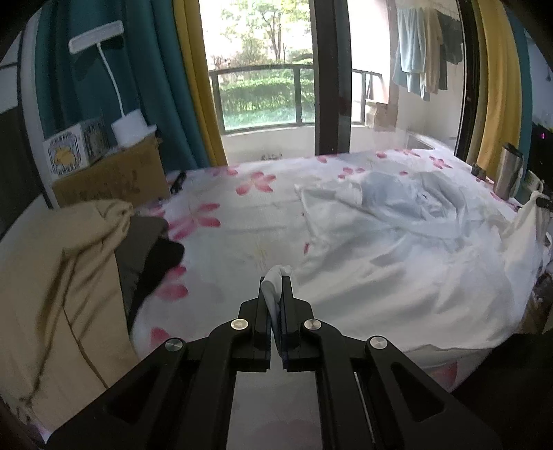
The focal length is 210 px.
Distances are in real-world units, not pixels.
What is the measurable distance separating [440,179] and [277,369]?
1.468ft

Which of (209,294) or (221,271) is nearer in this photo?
(209,294)

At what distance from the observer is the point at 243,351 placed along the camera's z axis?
0.065m

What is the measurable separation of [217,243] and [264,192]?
0.161 m

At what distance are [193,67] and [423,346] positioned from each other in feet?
1.913

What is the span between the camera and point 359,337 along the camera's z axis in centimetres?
18.3

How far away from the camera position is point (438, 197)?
325 mm

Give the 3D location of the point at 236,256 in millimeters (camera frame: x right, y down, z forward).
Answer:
(-51, 39, 286)

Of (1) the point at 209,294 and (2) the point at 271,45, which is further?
(2) the point at 271,45

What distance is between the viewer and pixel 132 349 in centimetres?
15.8

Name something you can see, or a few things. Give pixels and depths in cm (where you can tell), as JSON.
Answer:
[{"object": "beige cloth", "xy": [59, 277]}, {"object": "large white garment", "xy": [397, 249], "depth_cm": 27.1}, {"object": "cardboard box", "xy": [114, 177], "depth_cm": 32.7}, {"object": "white lamp", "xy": [130, 128], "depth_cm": 39.7}]

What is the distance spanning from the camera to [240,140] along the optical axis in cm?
175.1

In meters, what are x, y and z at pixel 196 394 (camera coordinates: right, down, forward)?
(-0.020, 0.043, 0.039)

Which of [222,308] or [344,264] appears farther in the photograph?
[344,264]

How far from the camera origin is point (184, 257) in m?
0.285

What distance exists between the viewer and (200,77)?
1.156ft

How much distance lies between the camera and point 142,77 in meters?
0.325

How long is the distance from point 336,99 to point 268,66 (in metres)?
1.427
